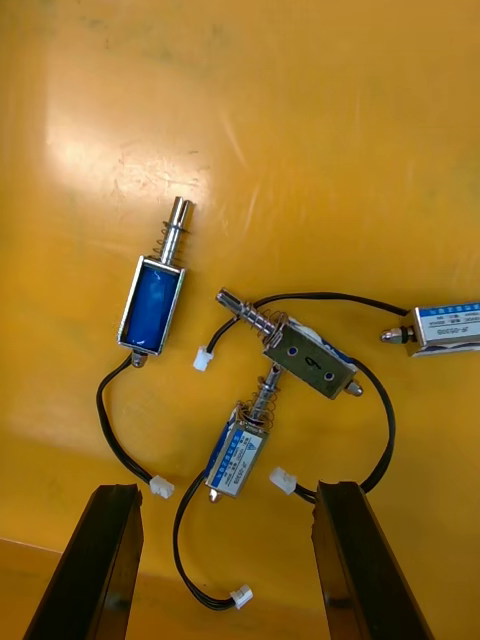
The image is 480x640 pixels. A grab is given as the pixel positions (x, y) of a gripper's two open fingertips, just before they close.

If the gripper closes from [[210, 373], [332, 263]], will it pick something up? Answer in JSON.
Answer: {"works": true}

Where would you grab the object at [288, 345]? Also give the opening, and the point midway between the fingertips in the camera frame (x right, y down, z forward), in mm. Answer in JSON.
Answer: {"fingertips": [[250, 374], [313, 288]], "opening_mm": 38, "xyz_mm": [18, 8, 139]}

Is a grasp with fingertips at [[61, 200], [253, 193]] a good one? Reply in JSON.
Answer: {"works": false, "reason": "slips"}

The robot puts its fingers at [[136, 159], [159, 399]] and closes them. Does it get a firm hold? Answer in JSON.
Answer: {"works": true}

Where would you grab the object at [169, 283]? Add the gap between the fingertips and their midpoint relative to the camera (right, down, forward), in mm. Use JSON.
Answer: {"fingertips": [[109, 266], [215, 298]], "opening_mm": 39, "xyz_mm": [-24, -10, 137]}

